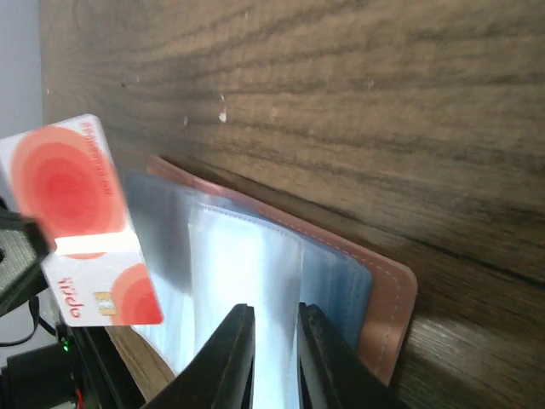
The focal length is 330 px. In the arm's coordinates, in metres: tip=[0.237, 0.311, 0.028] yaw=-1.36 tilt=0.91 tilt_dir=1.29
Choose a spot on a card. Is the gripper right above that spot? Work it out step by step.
Card: pixel (57, 168)
Going straight down, the gripper lands at: (294, 318)
Offset right in the image ≈ -0.080 m
Offset up in the image ≈ 0.047 m
Image right, in the arm's axes = (cos(yaw), sin(yaw)) = (cos(-1.36), sin(-1.36)) = (0.209, -0.978)
Image up, in the arm's axes = (-sin(yaw), cos(yaw)) = (0.978, 0.209)
Move = offset right · image right + offset up · image up = -0.080 · (0.209, -0.978) + 0.047 · (0.978, 0.209) = (0.029, 0.088) m
Goal = tip + move = (0.237, 0.311) + (0.029, 0.088) = (0.266, 0.399) m
Length of the move = √(0.029² + 0.088²) = 0.093 m
Lined up (within 0.02 m)? 0.093 ≥ 0.02, so no
